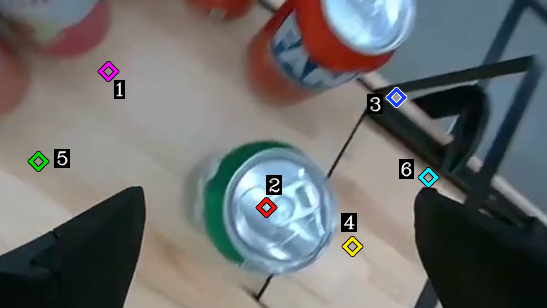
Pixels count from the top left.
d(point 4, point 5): 11.2 inches.
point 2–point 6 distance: 10.2 inches.
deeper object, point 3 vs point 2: Point 3.
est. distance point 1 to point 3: 10.4 inches.
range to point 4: 13.9 inches.
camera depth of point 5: 10.9 inches.
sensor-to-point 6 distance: 15.1 inches.
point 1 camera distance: 10.1 inches.
